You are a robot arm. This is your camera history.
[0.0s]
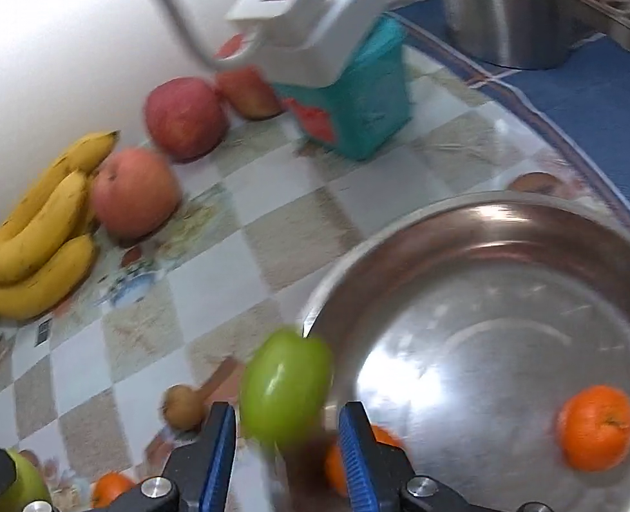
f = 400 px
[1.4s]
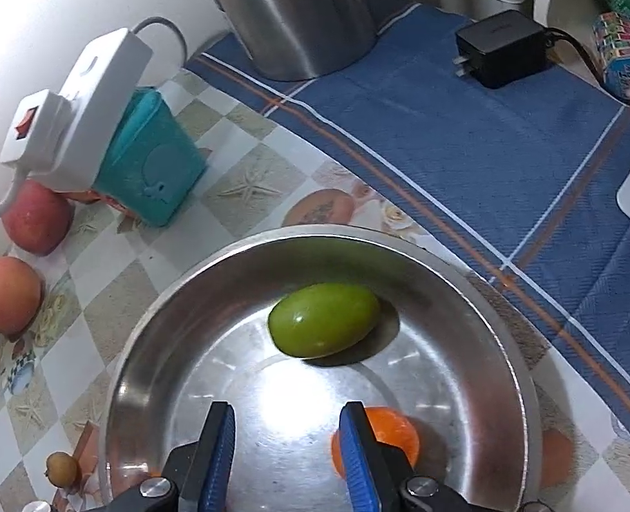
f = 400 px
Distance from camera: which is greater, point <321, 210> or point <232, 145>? Point <232, 145>.
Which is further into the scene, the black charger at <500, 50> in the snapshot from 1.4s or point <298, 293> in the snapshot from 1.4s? The black charger at <500, 50> in the snapshot from 1.4s.
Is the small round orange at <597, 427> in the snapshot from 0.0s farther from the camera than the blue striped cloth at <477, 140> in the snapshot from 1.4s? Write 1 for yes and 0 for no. 0
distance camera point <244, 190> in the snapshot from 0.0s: 30.1 cm.
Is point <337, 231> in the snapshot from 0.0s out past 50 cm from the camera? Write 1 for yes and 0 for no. 0
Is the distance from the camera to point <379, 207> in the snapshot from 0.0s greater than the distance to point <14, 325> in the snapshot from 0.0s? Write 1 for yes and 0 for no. 0
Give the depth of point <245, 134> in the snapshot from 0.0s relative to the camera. 34.2 cm.
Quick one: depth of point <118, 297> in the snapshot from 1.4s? 27.8 cm.
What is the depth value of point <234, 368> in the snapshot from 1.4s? 22.4 cm.
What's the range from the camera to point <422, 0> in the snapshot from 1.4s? 35.6 cm.
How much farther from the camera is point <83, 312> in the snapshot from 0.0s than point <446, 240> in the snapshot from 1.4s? 6.8 cm.
